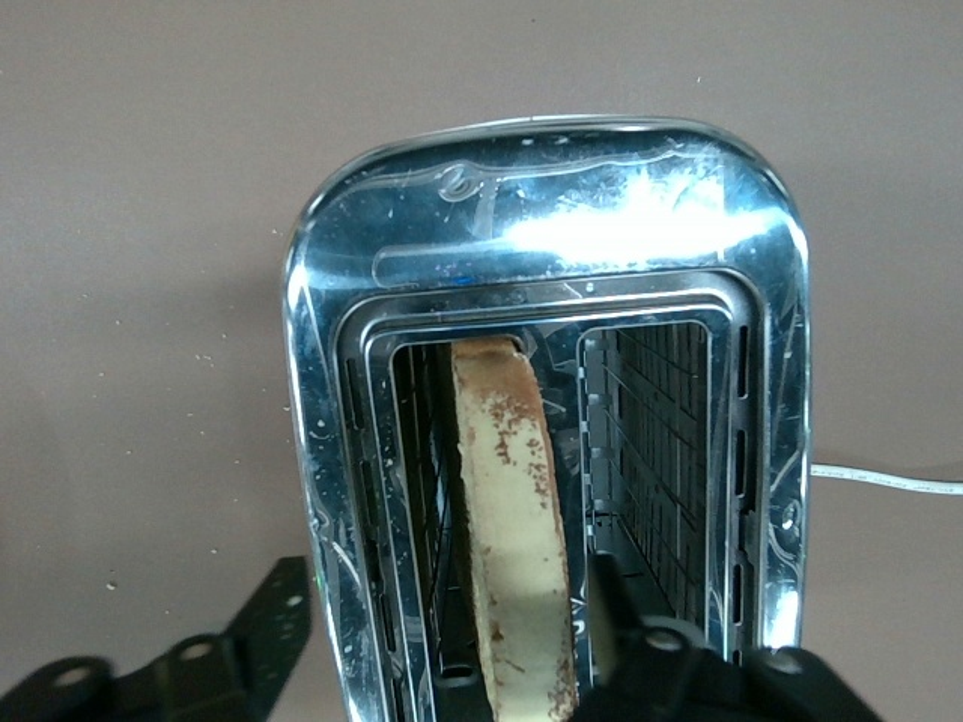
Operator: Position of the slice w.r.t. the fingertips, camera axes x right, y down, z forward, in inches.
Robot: (0.7, -0.9, -1.6)
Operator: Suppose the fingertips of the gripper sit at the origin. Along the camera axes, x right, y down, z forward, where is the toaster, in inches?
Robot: (1.9, -3.6, -0.4)
